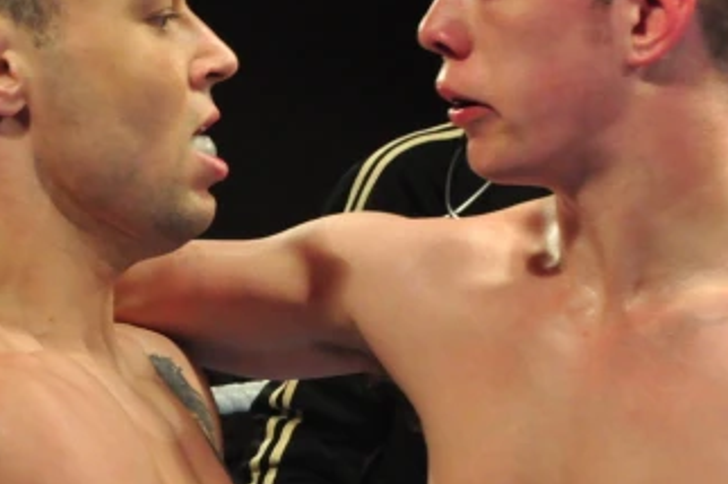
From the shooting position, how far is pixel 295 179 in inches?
306

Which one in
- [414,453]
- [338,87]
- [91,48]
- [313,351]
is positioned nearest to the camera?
[91,48]

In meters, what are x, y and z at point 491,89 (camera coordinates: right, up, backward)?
(0.10, 0.12, -1.47)

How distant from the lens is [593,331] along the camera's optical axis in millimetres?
1501

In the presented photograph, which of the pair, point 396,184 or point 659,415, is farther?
point 396,184

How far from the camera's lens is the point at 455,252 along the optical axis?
5.36 feet

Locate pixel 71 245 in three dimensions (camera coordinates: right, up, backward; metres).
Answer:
(-0.22, 0.00, -1.40)

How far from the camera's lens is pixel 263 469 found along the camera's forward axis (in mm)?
2386

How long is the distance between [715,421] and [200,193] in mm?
415

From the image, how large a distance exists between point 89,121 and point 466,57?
11.8 inches

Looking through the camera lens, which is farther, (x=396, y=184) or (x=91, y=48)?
(x=396, y=184)

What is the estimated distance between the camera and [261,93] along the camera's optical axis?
7.76 metres

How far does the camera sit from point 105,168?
1387 millimetres

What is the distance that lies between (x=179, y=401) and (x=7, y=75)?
1.06ft

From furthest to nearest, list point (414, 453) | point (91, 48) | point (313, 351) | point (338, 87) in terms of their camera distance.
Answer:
point (338, 87) → point (414, 453) → point (313, 351) → point (91, 48)

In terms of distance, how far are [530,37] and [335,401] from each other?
37.2 inches

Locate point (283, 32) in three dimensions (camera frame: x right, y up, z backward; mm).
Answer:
(-326, 847, -7805)

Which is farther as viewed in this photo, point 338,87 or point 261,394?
point 338,87

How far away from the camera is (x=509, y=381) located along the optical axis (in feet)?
5.02

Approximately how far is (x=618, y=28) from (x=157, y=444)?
467 millimetres

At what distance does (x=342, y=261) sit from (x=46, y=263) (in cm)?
36

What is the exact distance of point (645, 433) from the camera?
56.2 inches

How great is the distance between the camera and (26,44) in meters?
1.38
